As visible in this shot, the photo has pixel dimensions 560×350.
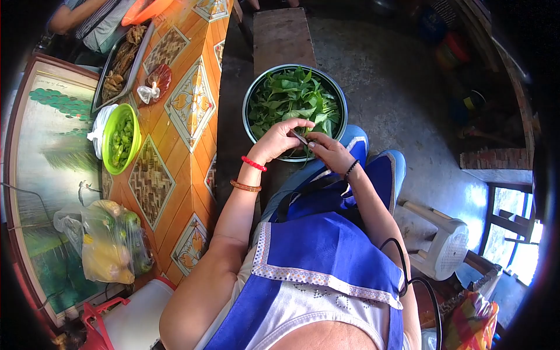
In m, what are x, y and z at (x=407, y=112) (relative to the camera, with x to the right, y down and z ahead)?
(0.869, -0.436, 0.873)

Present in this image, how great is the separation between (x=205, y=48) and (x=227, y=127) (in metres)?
0.77

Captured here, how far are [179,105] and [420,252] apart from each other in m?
1.57

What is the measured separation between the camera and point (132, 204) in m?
0.37

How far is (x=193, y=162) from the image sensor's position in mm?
342

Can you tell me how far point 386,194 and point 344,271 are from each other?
1.181 ft

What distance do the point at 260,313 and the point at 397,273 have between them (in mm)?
209

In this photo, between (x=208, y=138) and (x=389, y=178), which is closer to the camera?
(x=208, y=138)

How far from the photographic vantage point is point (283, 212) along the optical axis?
0.39 metres

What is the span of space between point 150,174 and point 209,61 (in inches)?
12.20

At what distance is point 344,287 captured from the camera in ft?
0.56

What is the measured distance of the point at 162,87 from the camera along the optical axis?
324 mm

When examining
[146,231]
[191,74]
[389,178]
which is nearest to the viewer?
[191,74]

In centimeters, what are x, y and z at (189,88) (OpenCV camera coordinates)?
(-18.5, -19.9, 32.5)

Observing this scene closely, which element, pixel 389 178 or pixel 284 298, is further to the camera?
pixel 389 178

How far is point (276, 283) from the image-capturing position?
0.17 metres

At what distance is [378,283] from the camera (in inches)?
6.74

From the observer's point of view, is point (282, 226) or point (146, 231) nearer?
point (282, 226)

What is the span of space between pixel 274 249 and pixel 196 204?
0.744ft

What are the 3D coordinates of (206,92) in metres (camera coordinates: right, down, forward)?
(-0.160, -0.206, 0.369)

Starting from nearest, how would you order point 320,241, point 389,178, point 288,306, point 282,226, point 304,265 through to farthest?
point 288,306 < point 304,265 < point 320,241 < point 282,226 < point 389,178

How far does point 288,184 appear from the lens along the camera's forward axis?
19.48 inches

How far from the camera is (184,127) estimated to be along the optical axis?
331 mm
